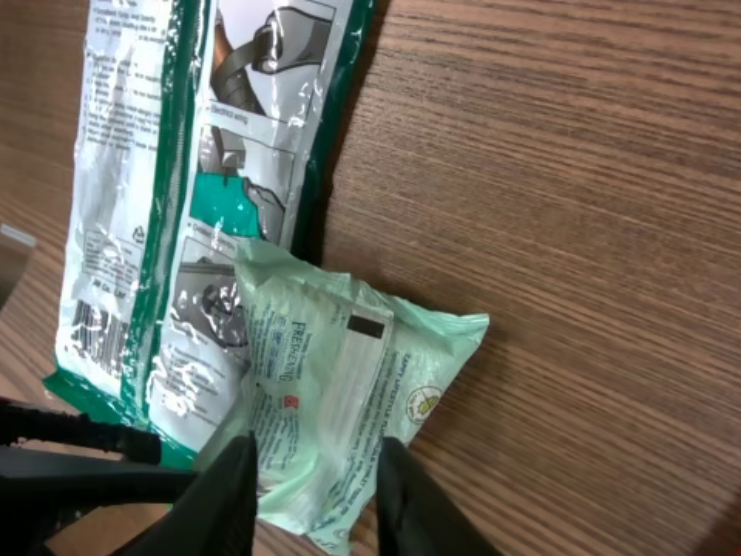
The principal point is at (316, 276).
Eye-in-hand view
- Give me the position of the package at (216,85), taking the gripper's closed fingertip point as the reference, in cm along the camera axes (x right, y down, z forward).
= (-3.7, -10.6, 9.1)
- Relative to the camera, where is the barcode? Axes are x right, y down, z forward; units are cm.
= (-10.6, 2.8, 24.4)
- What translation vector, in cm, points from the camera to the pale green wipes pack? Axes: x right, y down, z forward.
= (1.3, 2.3, 14.9)
